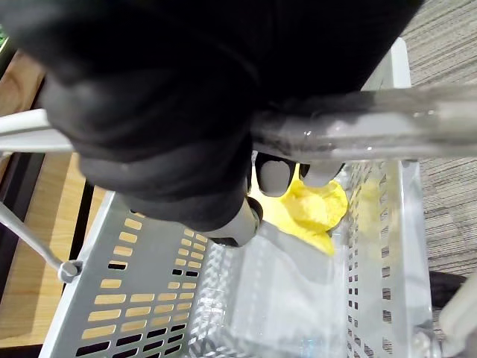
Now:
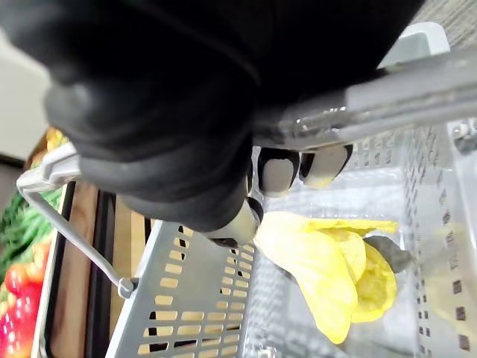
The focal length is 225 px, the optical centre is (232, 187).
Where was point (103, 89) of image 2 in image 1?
on the gripper
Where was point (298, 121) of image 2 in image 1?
moved
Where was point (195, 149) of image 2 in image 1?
on the gripper
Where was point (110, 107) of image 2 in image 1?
on the gripper
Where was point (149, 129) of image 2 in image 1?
on the gripper
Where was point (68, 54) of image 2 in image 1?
on the gripper
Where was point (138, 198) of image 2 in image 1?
on the gripper
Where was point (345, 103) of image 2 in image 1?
moved
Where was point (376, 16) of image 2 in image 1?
on the gripper
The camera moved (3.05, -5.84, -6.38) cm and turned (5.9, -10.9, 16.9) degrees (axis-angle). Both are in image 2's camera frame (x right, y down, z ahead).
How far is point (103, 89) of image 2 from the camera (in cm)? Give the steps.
Same point in image 1: it moves with the camera, so can't triangulate
Depth by eye ≈ 4.0 cm
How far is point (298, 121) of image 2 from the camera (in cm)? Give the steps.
Same point in image 1: it moved, so can't triangulate
Depth by eye ≈ 6.0 cm
